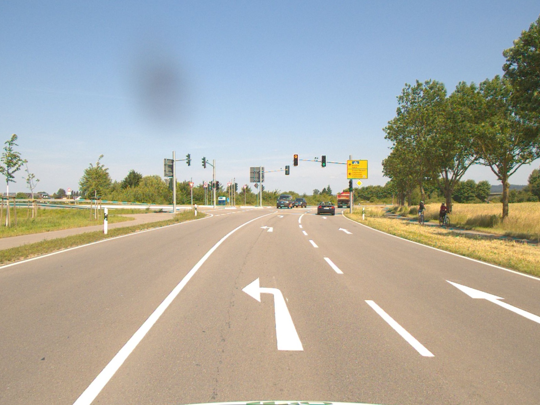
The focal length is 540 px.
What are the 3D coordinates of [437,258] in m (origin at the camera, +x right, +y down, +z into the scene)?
(4.51, 1.44, 14.78)

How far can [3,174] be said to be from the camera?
28.8m

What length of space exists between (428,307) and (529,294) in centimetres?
250

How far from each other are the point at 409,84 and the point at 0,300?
155ft

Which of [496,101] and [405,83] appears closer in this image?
[496,101]

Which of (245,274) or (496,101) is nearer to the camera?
(245,274)

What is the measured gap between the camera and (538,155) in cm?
3432

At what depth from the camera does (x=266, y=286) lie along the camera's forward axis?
31.5 ft

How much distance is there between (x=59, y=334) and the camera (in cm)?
602

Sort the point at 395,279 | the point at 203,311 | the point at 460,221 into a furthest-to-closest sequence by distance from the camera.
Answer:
the point at 460,221 > the point at 395,279 > the point at 203,311

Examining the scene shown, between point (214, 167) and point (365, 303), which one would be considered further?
point (214, 167)

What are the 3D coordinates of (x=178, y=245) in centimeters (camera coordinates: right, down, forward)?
(-293, 131, 1734)

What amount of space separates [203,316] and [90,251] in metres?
9.13

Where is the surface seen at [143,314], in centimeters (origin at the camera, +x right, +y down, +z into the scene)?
(-165, 139, 707)

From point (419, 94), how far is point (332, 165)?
1244 cm

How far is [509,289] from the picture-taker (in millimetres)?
9757

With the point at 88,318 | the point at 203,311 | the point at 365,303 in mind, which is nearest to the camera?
the point at 88,318

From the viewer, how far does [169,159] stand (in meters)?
56.6

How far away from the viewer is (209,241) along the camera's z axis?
746 inches

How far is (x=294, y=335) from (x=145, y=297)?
3.08 m

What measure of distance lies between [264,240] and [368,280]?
911cm

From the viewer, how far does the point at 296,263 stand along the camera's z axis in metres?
12.9

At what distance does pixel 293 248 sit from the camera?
55.0ft
